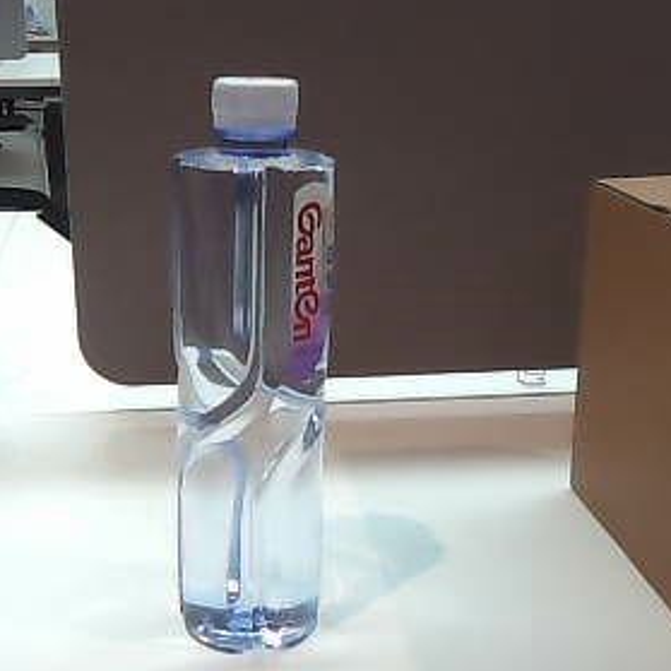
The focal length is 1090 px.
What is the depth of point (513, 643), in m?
0.472
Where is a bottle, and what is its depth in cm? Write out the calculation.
Location: (253, 371)
Opposite edges: (253, 80), (253, 650)
Apparent size = 650 - 80 = 570 px
True size ~ 23.4 cm
Depth = focal length * true size / apparent size = 1090 * 23.4 / 570 = 44.7 cm
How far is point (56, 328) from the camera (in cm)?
92.6
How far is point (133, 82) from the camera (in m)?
0.650
